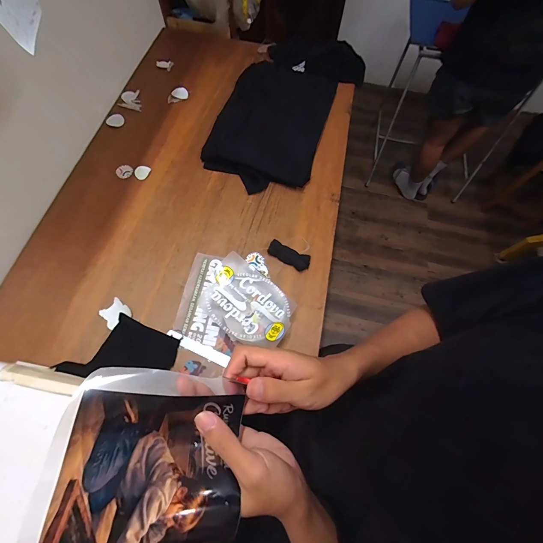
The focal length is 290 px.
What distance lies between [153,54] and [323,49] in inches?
28.63

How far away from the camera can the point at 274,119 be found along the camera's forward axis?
3.452ft

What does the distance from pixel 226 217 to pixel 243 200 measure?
3.39 inches

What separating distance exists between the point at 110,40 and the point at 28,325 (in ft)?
3.436

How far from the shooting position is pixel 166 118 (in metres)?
1.089

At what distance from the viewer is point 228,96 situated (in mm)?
1150

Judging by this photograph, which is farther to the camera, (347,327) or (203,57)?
(347,327)

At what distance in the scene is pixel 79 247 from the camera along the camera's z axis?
865 millimetres

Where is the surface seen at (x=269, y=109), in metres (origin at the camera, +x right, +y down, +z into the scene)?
(-0.009, -0.599, 1.065)

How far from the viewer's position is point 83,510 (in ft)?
0.605

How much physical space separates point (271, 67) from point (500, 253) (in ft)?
5.873

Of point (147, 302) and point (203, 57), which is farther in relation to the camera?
point (203, 57)

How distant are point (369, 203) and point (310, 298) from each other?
1.350 metres

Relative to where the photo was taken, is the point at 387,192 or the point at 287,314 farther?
the point at 387,192

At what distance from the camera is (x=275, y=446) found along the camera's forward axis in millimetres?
282

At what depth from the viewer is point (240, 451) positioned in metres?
0.233

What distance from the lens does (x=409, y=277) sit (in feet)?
5.811

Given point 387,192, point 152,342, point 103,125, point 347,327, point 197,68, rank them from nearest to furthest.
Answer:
point 152,342
point 103,125
point 197,68
point 347,327
point 387,192

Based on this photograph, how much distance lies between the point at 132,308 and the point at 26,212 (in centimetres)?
46.7

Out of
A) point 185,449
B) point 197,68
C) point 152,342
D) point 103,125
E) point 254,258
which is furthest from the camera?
point 197,68

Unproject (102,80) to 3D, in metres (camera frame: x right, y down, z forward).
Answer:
(-0.617, -0.699, 1.050)

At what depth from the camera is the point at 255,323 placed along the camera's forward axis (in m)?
0.764

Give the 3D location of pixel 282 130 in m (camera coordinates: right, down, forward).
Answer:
(0.040, -0.511, 1.044)
